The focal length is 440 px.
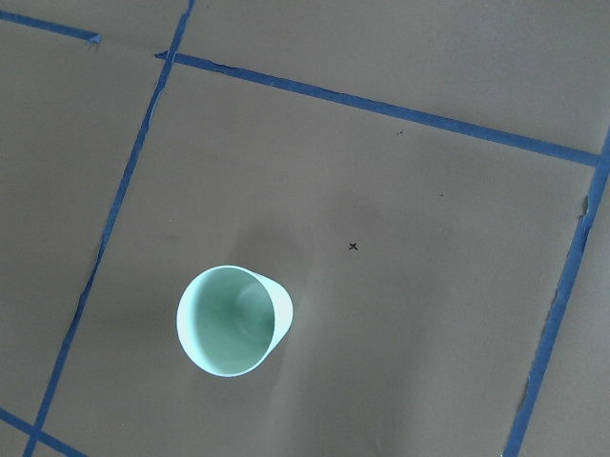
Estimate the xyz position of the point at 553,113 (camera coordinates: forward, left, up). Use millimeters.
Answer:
(352, -198, 91)

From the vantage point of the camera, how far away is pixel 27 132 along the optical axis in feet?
1.544

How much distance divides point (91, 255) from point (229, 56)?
23.8 centimetres

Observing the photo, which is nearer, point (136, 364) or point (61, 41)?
point (136, 364)

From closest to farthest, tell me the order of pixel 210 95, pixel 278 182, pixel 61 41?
1. pixel 278 182
2. pixel 210 95
3. pixel 61 41

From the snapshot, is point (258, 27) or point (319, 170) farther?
point (258, 27)

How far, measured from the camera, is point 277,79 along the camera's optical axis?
411 mm

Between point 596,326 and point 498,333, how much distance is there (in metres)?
0.070

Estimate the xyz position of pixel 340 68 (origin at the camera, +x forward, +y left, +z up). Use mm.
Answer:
(398, -31, 144)

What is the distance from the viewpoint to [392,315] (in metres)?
0.364

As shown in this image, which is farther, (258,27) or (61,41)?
(61,41)

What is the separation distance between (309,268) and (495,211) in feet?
0.524

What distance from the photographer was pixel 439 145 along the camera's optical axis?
0.370m

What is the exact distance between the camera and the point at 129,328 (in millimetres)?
418

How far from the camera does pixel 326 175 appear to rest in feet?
1.279

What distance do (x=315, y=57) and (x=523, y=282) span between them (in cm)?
26.3

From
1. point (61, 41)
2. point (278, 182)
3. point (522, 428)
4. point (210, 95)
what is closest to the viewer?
point (522, 428)

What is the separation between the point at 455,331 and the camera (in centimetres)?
35.2

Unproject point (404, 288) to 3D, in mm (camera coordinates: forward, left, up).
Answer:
(364, -81, -51)

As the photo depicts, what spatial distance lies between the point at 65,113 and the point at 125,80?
7.6 centimetres

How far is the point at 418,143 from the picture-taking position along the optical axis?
374mm

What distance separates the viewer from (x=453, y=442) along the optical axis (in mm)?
343

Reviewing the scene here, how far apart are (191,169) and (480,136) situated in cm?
26.1
